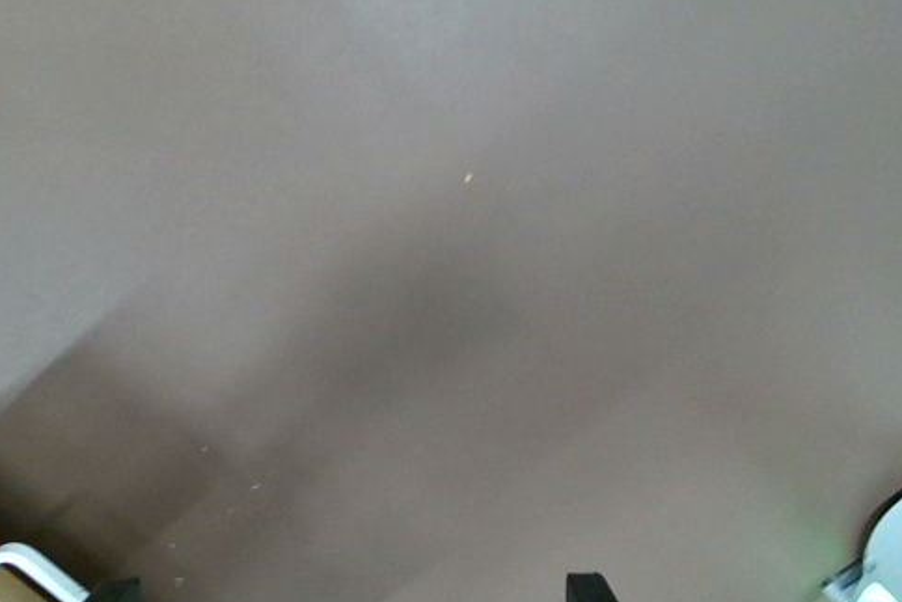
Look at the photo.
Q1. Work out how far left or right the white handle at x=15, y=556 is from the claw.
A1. Maybe 241mm left.

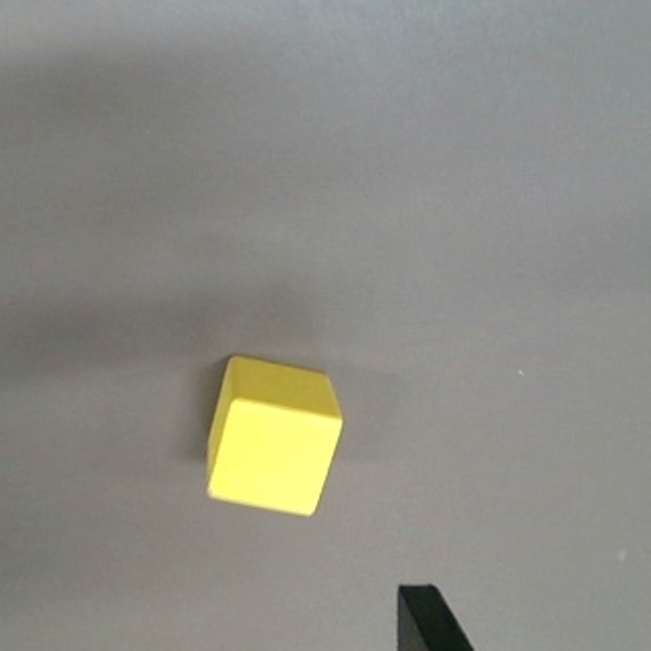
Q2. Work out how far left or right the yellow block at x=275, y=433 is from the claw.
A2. Maybe 37mm right.

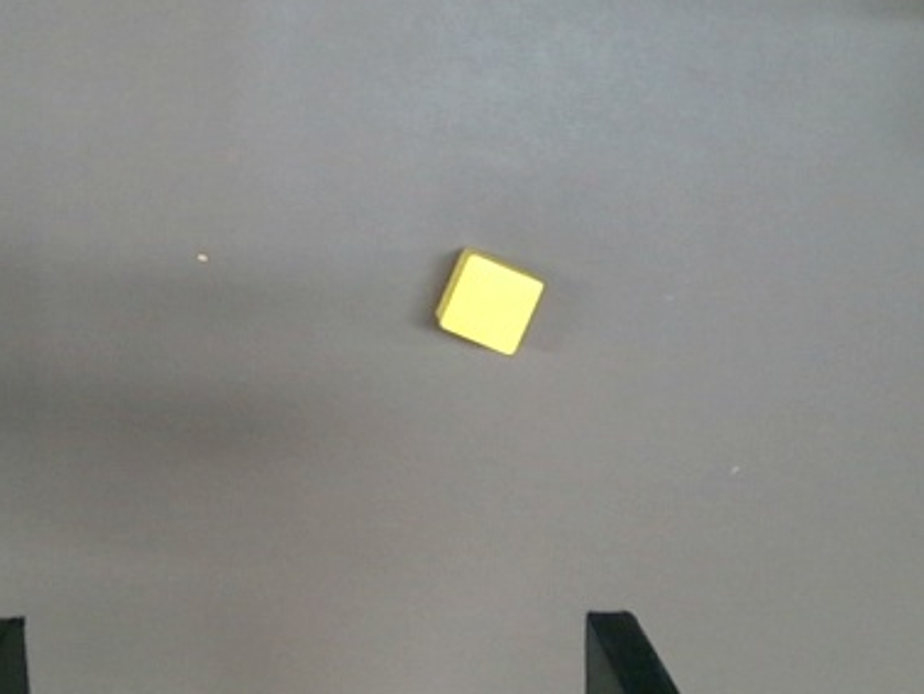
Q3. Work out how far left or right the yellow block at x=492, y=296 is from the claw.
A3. Maybe 90mm right.

